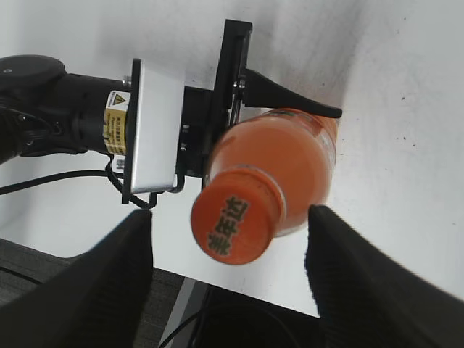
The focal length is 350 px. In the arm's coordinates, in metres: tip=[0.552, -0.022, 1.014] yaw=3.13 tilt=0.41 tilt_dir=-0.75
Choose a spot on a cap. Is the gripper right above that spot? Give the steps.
Cap: at (233, 225)
Spot straight below the gripper: (230, 235)
Offset right in the image ≈ 0.002 m
Offset up in the image ≈ 0.005 m
Image right, in the arm's axes = (cos(yaw), sin(yaw)) = (cos(3.13), sin(3.13)) = (-1.000, 0.012)
Image up, in the arm's axes = (-sin(yaw), cos(yaw)) = (-0.012, -1.000)
Move = offset right × image right + offset up × image up = 0.002 × (-1.000, 0.012) + 0.005 × (-0.012, -1.000) = (-0.002, -0.005) m
New position = tip + move = (0.552, -0.022) + (-0.002, -0.005) = (0.550, -0.027) m
Length of the move = √((-0.002)² + (-0.005)²) = 0.005 m
Lined up (within 0.02 m)? 0.005 < 0.02, so yes
